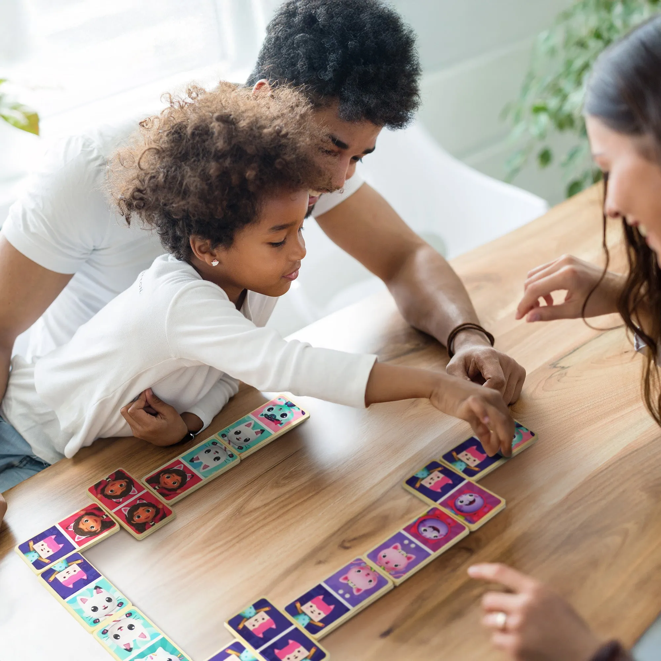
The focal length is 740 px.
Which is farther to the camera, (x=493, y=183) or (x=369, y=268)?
(x=493, y=183)

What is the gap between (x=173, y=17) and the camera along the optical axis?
2.16 metres

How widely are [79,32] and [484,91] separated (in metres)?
1.56

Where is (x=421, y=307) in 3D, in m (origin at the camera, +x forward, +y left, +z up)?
(1.36, -0.17, 0.04)

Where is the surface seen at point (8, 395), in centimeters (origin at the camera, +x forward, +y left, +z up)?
(131, 57, -11)

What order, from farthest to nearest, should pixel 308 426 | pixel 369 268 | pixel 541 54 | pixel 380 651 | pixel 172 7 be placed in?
pixel 541 54
pixel 172 7
pixel 369 268
pixel 308 426
pixel 380 651

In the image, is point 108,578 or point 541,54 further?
point 541,54

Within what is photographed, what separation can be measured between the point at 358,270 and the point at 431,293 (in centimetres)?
102

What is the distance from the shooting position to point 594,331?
1.30m

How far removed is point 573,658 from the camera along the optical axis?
725 mm

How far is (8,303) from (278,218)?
0.52 meters

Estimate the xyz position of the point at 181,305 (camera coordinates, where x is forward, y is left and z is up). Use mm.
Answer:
(1080, 219, 37)

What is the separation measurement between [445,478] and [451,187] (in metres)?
1.41

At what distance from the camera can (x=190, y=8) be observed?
218 centimetres

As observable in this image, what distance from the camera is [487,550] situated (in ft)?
2.98

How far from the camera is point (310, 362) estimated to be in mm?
1017

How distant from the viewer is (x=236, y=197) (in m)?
1.07

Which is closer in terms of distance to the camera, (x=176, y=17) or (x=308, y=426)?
(x=308, y=426)

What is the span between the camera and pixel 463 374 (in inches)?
46.6

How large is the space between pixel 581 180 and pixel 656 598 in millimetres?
2012

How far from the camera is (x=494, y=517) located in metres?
0.95

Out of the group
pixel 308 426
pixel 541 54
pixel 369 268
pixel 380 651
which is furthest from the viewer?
pixel 541 54

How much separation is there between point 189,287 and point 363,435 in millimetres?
343
